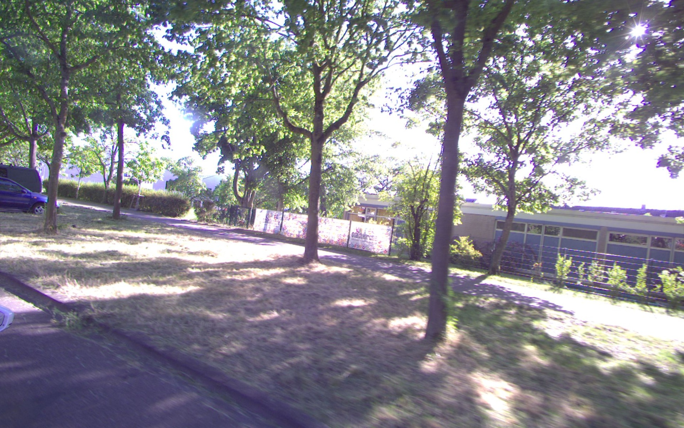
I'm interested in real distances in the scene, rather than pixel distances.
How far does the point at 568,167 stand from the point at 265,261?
48.9 feet

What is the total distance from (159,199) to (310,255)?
74.0ft

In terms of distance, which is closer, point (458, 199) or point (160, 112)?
point (458, 199)

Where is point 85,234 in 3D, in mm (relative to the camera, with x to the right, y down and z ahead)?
(-8262, 328, 11269)

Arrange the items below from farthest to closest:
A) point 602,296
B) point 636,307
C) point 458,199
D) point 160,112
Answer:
point 160,112 > point 602,296 > point 636,307 > point 458,199

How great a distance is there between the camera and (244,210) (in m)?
25.1

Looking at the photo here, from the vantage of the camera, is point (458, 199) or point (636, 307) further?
point (636, 307)

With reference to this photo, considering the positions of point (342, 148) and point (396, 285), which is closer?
point (396, 285)

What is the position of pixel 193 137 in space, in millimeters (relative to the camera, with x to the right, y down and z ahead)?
(-11506, -6387, 26970)

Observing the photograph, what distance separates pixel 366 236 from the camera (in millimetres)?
18278

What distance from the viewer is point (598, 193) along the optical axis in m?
15.0

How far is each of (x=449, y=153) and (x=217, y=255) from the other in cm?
782

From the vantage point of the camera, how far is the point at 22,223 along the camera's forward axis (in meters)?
11.7

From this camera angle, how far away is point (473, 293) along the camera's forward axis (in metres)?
9.86

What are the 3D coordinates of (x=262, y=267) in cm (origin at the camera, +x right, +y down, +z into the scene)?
(-213, 111, 919)

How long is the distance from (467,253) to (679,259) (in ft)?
33.7

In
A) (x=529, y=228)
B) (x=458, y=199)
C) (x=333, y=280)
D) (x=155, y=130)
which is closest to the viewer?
(x=458, y=199)

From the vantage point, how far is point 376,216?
26327mm

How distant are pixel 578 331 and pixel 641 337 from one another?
4.12 ft

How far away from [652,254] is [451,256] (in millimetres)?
18822

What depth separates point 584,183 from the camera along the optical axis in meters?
15.3

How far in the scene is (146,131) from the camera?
1609 cm

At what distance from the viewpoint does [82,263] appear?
6.73 m
